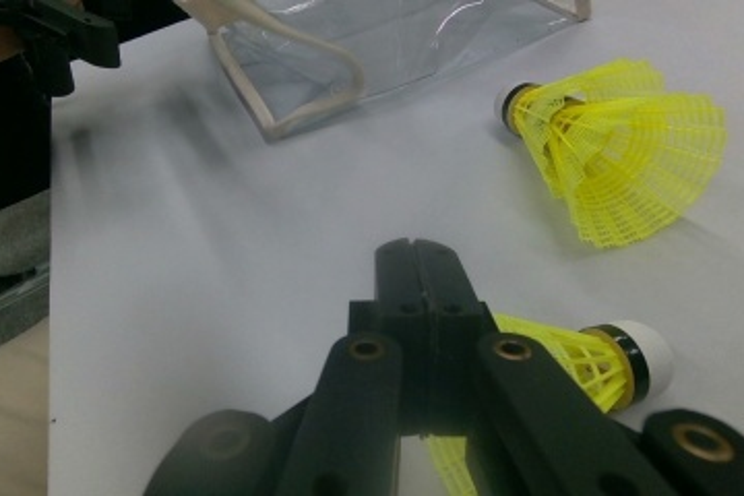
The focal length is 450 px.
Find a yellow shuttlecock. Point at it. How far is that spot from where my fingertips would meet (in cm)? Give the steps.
Where the fingertips would meet: at (407, 273), depth ≈ 11.2 cm
Yellow shuttlecock: at (623, 139), depth ≈ 20.4 cm
Ahead = object depth - fingertip depth = 20.4 - 11.2 = 9.2 cm
Right of the fingertips ≈ 10.6 cm
Down from the fingertips ≈ -5.6 cm
Straight-line distance = sqrt(ahead^2 + right^2 + down^2) = sqrt(9.2^2 + 10.6^2 + (-5.6)^2) = 15.1 cm
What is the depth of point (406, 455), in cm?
15.2
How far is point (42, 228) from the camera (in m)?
1.373
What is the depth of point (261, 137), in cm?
29.6
